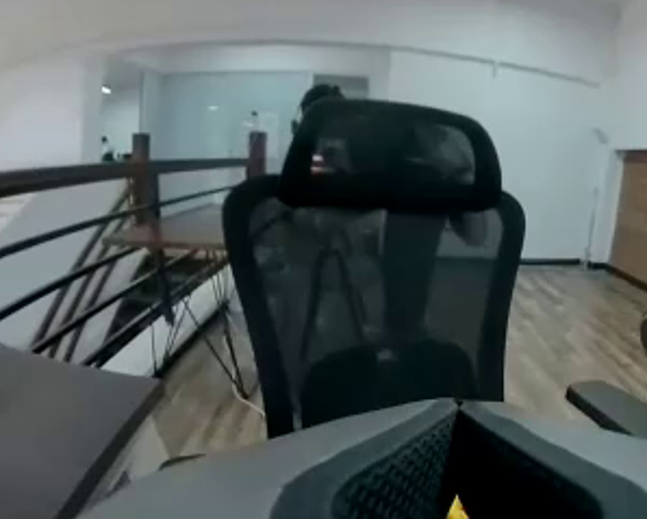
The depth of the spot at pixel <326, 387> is 21.8in.
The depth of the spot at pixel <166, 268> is 77.9in.
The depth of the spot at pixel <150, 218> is 70.7in.
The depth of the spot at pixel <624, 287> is 84.2in.
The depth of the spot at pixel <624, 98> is 79.2in.
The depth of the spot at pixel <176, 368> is 72.8in.
